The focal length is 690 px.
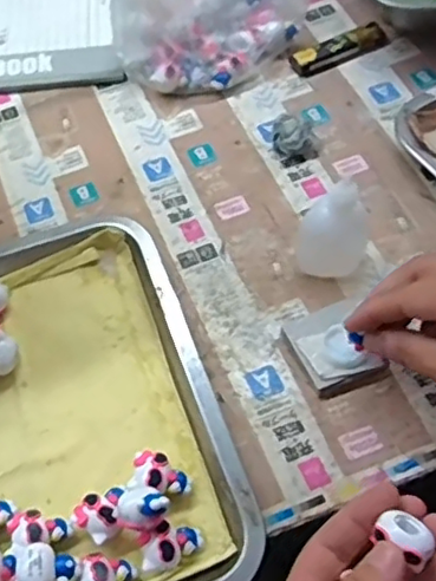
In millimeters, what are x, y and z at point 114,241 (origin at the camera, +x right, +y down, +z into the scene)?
(-72, -33, 469)

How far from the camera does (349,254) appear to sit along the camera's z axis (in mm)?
484

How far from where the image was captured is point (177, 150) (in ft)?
1.751

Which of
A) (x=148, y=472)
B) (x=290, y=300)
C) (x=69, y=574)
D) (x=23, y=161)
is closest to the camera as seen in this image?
(x=69, y=574)

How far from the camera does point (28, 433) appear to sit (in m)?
0.409

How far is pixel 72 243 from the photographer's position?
0.466 meters

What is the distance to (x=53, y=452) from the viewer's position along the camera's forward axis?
1.324 feet

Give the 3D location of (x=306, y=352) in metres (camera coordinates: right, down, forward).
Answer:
(0.054, 0.039, 0.435)

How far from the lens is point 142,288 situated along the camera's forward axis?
1.498 ft

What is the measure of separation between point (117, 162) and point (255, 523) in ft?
0.943

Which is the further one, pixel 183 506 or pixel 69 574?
pixel 183 506

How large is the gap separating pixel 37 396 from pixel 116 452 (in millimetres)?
63

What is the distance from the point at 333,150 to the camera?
0.536 metres

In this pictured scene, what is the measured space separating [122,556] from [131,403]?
9.3 cm

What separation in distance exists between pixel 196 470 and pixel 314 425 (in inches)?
3.00

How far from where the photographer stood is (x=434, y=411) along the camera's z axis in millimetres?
428

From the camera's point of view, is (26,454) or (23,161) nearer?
(26,454)

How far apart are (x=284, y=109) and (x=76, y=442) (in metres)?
0.306

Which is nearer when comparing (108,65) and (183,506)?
(183,506)

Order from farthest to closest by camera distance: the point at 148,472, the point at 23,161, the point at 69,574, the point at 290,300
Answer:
the point at 23,161 > the point at 290,300 > the point at 148,472 > the point at 69,574

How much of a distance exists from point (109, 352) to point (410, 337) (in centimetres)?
18.1

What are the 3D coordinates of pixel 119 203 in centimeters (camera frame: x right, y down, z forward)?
(-7.3, -6.3, 50.3)

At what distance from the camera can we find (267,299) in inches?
18.46
